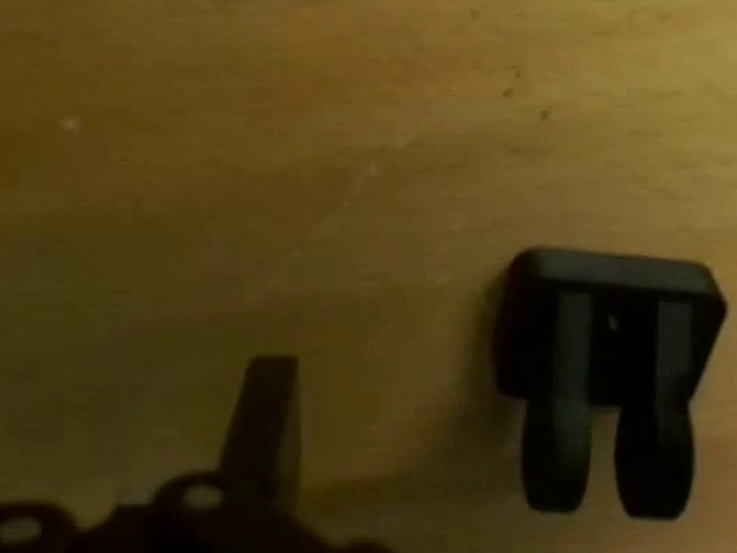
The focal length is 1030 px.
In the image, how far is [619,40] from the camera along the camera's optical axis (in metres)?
0.17

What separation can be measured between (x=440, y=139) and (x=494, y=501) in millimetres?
95

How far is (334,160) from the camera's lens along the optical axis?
7.22 inches

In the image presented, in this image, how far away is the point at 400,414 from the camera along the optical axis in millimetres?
220

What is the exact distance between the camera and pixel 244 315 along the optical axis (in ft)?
0.67

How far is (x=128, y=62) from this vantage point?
172 mm

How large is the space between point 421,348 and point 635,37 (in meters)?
0.07

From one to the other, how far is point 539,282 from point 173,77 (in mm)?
75

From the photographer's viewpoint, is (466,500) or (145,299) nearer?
(145,299)

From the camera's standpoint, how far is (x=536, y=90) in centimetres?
17.5

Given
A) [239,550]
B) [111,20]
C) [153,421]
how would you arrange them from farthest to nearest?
[153,421] > [111,20] > [239,550]

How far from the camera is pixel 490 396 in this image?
0.22 m

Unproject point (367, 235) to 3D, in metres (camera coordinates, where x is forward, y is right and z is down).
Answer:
(0.193, 0.000, -0.008)

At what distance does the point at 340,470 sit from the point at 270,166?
0.08 metres

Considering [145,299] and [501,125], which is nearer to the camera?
[501,125]

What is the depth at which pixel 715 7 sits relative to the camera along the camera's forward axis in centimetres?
16.7

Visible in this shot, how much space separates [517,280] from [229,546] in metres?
0.10

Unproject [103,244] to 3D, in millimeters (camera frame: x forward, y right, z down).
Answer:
(194, -50, -6)

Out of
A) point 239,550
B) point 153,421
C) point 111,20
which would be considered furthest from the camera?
point 153,421

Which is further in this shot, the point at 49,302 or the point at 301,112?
the point at 49,302

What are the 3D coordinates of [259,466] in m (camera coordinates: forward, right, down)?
(0.125, -0.013, 0.023)

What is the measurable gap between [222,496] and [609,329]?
10.0cm

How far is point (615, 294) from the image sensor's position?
0.19 m
